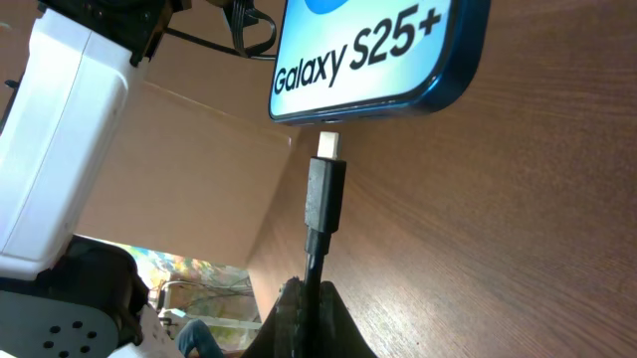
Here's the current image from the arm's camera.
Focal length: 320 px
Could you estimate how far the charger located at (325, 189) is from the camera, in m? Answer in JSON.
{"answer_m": 0.082}

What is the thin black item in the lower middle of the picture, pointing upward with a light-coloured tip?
A cable with a connector

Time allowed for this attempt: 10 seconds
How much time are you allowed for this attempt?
10 seconds

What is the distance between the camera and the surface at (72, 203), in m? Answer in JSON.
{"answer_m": 0.228}

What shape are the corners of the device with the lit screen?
Its corners are rounded.

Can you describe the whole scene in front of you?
A phone with a lit screen showing Galaxy S25+ is held above a brown, wood-like surface, with a black cable's connector pointing up at its edge. White and black robot parts are on the left, and a plain light brown surface and a cluttered, brighter area are in the background.

